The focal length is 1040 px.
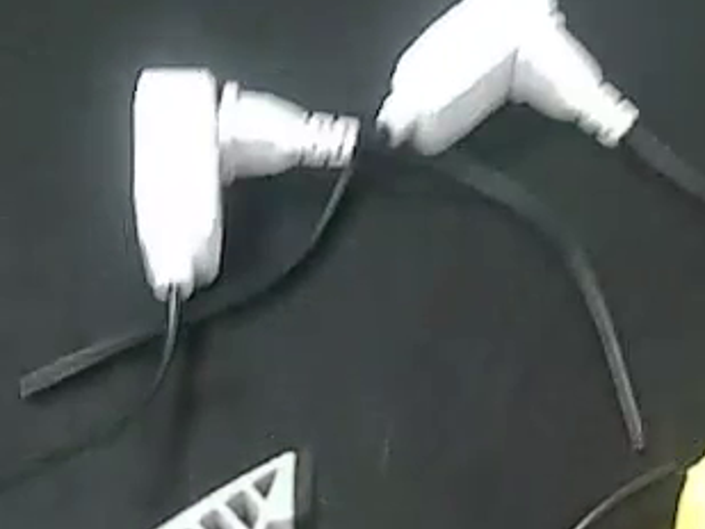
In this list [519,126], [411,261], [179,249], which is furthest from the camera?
[519,126]

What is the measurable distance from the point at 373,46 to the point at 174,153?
0.10 metres

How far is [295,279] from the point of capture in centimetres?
28.9

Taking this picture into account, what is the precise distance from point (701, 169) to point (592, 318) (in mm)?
68

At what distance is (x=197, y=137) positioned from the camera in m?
0.28

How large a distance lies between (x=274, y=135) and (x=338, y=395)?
3.03 inches

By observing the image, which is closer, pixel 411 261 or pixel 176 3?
pixel 411 261

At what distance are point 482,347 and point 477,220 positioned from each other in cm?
4.3

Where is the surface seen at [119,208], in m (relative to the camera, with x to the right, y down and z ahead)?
(-0.067, -0.016, 0.300)

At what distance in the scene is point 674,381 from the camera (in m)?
0.28

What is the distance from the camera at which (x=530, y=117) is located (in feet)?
1.08

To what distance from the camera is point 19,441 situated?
0.845 ft

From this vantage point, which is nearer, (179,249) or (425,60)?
(179,249)

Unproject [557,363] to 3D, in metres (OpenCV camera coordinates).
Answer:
(0.055, 0.027, 0.278)

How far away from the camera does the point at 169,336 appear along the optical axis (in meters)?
0.27

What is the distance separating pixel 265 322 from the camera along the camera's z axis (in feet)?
0.92

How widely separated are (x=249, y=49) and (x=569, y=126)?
10.5 cm

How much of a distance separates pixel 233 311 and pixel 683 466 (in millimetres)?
124

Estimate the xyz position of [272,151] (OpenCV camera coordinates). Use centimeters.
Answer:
(-2.2, -3.2, 29.4)

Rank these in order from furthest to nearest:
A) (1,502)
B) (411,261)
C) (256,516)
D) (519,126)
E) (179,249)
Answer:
1. (519,126)
2. (411,261)
3. (179,249)
4. (1,502)
5. (256,516)

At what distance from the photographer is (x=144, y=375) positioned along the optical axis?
0.27 metres

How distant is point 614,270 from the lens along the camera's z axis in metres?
0.30

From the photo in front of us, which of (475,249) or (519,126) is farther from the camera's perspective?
(519,126)
